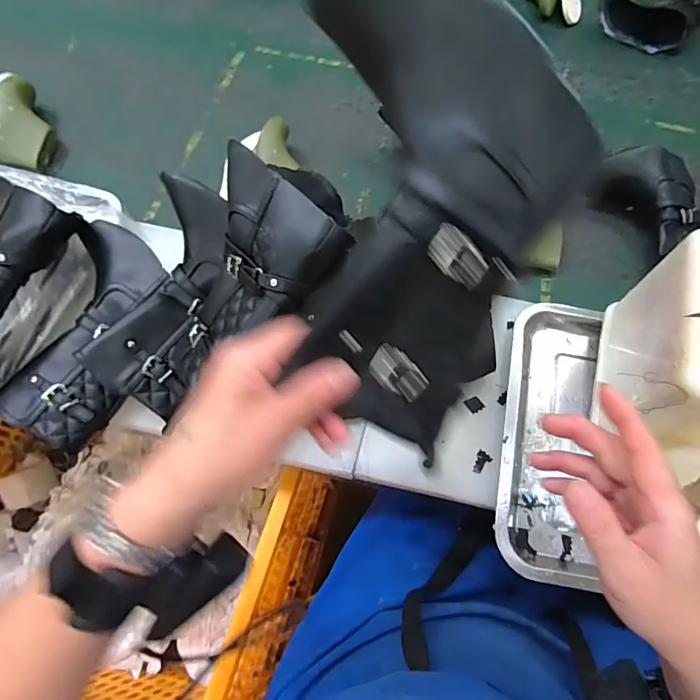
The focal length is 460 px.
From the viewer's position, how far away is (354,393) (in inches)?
10.02

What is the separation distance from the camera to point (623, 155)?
0.574 meters

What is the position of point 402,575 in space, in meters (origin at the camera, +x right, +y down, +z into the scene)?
(0.060, 0.241, 0.468)

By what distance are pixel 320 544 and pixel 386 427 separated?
69.1cm

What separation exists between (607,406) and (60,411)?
0.468 metres

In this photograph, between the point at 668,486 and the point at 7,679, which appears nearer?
the point at 668,486

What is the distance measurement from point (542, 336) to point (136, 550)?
427 millimetres

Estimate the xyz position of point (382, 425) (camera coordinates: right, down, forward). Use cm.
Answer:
(2.2, 4.5, 25.9)

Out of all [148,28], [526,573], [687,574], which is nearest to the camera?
[687,574]

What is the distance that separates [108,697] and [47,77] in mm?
901

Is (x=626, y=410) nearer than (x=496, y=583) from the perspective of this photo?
Yes

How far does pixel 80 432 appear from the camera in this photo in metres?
0.468

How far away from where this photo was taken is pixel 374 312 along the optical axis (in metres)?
0.244

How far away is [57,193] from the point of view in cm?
61.8

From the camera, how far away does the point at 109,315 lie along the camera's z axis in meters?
0.504

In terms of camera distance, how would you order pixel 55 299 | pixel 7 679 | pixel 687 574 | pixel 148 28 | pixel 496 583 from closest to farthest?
pixel 687 574, pixel 7 679, pixel 496 583, pixel 55 299, pixel 148 28

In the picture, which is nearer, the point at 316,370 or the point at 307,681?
the point at 316,370

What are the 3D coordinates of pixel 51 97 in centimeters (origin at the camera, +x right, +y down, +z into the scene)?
(-44.0, -37.9, 79.0)

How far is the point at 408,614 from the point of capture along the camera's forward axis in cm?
39.0

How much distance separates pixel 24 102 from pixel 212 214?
1.520 ft

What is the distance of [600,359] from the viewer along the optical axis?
455 mm

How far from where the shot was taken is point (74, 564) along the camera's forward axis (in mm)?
243

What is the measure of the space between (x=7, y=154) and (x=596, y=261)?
817 millimetres
